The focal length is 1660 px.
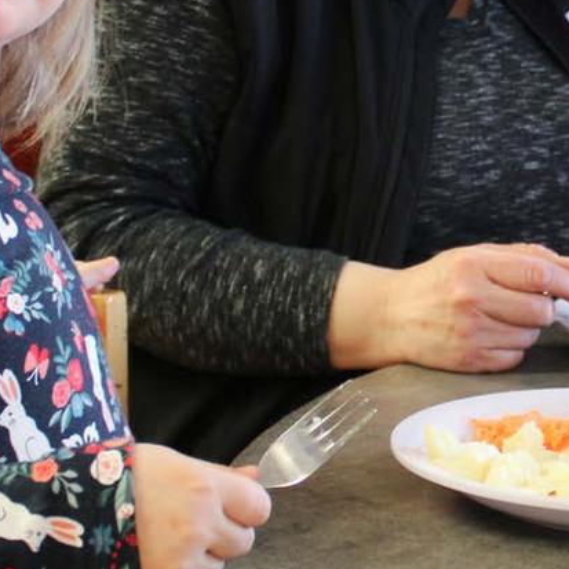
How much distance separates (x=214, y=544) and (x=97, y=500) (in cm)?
5

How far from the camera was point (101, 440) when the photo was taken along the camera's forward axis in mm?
899

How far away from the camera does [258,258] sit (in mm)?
1244

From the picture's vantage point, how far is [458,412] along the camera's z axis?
991 millimetres

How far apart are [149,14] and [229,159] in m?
0.14

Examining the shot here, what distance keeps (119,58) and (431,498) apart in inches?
24.0

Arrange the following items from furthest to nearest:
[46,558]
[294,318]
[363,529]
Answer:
1. [294,318]
2. [363,529]
3. [46,558]

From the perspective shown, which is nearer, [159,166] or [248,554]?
[248,554]

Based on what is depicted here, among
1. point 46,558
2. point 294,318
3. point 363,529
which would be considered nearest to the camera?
point 46,558

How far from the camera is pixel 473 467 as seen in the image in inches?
34.4

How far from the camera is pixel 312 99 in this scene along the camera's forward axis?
1.41m

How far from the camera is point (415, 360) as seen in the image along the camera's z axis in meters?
1.17

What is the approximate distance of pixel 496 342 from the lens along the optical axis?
1.15m

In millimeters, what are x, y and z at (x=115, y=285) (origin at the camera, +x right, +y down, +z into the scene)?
(-137, 1, 1339)

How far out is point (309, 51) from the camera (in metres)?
1.40

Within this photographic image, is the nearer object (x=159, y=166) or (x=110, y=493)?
(x=110, y=493)

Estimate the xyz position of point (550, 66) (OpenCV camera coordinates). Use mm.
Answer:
(244, -199, 1519)

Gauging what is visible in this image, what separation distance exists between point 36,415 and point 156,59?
1.97ft

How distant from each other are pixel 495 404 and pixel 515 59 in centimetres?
56

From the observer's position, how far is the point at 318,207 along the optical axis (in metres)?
1.42

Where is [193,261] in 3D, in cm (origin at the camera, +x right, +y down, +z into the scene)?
(-7, -2, 126)

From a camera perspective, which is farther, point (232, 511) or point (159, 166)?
point (159, 166)

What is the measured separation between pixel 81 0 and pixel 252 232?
0.45m
